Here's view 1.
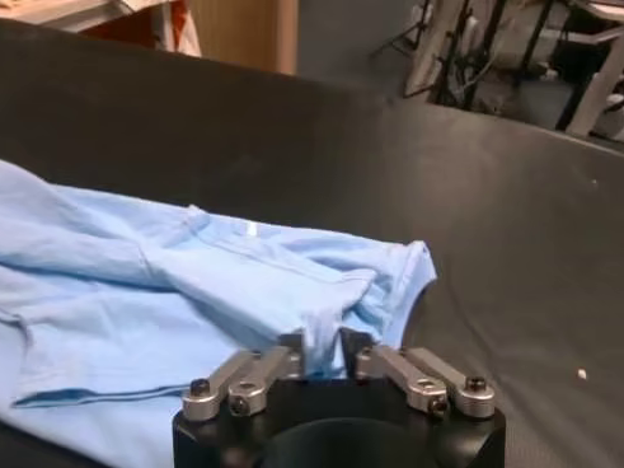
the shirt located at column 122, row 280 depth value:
28cm
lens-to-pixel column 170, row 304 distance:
27cm
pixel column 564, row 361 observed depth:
28cm
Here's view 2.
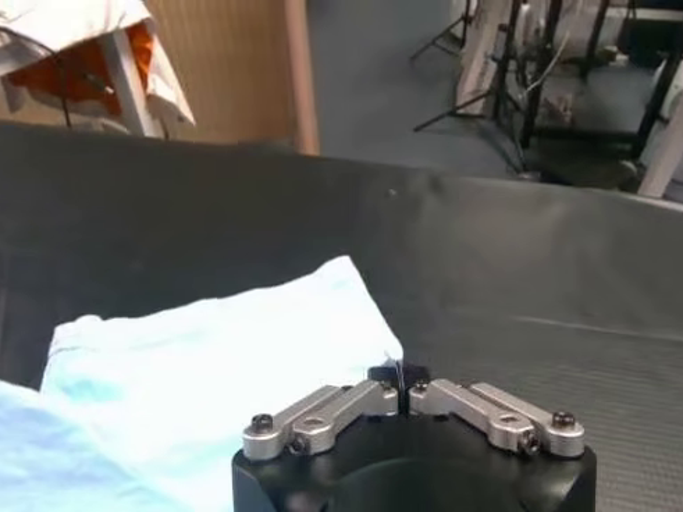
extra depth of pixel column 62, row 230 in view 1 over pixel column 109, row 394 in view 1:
6cm
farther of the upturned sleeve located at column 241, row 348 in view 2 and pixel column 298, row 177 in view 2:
Pixel column 298, row 177 in view 2
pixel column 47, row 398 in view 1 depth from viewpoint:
24cm
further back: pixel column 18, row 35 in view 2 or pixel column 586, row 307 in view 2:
Pixel column 18, row 35 in view 2
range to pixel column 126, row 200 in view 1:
33cm
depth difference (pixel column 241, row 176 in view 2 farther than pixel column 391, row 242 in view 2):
7cm
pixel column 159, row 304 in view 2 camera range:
27cm
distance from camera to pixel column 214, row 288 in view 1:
27cm
